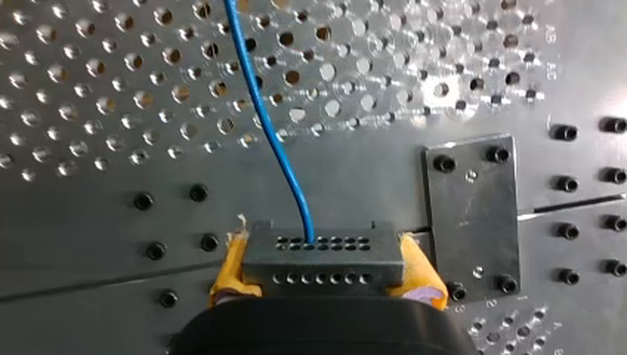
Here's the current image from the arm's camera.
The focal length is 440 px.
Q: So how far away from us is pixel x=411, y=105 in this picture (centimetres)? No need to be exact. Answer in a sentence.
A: Relative to the camera, pixel x=411, y=105 sits at a depth of 25 cm.
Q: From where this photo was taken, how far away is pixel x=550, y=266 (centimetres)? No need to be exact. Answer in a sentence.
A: The z-distance from the camera to pixel x=550, y=266 is 27 cm.
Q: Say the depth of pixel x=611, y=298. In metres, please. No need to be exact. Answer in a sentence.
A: Pixel x=611, y=298 lies at roughly 0.28 m from the camera.
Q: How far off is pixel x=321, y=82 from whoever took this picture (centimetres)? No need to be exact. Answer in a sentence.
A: Relative to the camera, pixel x=321, y=82 sits at a depth of 24 cm.
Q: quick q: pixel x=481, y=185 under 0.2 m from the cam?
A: No
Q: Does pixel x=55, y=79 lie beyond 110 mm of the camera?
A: Yes
